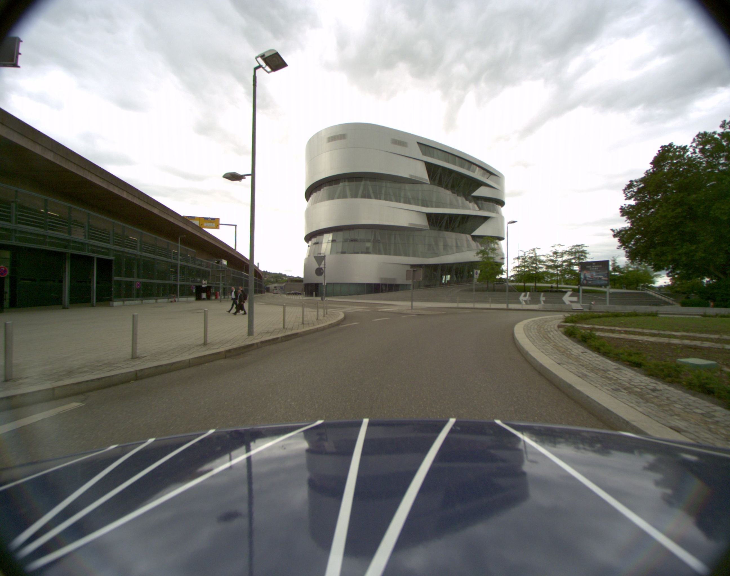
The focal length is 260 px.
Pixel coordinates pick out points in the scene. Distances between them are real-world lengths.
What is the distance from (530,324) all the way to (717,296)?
132 ft

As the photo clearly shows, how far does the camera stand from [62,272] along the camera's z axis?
20.9 m

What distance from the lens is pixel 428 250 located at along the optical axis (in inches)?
3002

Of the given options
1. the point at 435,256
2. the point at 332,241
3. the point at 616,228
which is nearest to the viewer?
the point at 616,228

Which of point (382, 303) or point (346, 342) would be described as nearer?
point (346, 342)

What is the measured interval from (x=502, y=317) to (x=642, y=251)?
38135 millimetres

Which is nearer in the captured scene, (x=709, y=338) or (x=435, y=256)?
(x=709, y=338)

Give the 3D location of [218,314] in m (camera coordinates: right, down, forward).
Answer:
(-10.24, 1.60, 17.70)

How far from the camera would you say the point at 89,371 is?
4.84 meters

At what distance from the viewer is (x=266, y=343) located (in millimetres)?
7401

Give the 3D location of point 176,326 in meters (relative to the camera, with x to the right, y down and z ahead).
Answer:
(-8.21, 1.56, 11.10)

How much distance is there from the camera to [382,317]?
15281 mm

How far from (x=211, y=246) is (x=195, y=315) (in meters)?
41.5

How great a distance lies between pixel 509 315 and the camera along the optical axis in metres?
17.1

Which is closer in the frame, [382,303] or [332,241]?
[382,303]

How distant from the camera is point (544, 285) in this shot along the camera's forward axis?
6805 centimetres

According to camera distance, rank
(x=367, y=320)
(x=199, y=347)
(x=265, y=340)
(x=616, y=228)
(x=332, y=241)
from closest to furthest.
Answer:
(x=199, y=347), (x=265, y=340), (x=367, y=320), (x=616, y=228), (x=332, y=241)

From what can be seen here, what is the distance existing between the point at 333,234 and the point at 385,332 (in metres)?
64.9

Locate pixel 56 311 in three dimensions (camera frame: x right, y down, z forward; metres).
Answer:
(-20.85, 1.41, 17.24)

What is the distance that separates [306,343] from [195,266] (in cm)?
3685

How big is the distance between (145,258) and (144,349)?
2563 cm

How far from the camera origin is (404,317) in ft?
50.2

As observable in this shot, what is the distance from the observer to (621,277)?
7651cm
